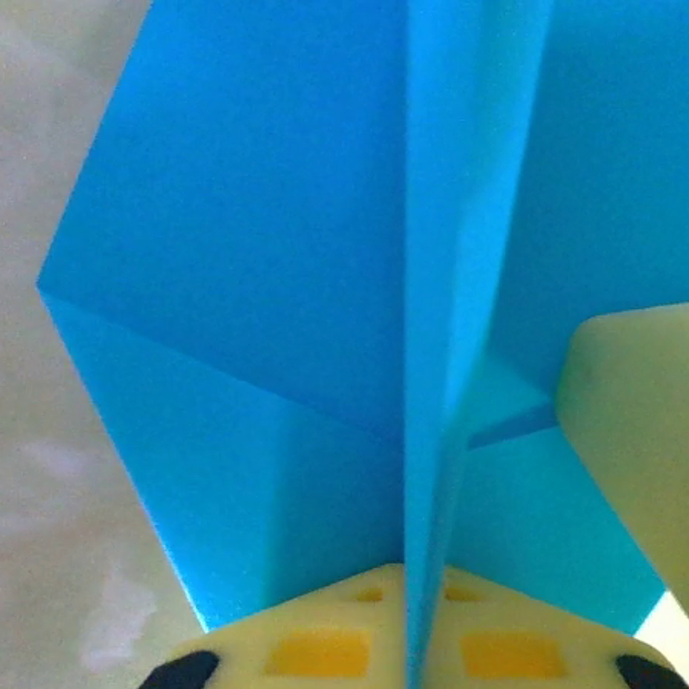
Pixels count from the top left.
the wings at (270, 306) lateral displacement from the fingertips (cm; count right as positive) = -2
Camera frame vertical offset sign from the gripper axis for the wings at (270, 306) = up
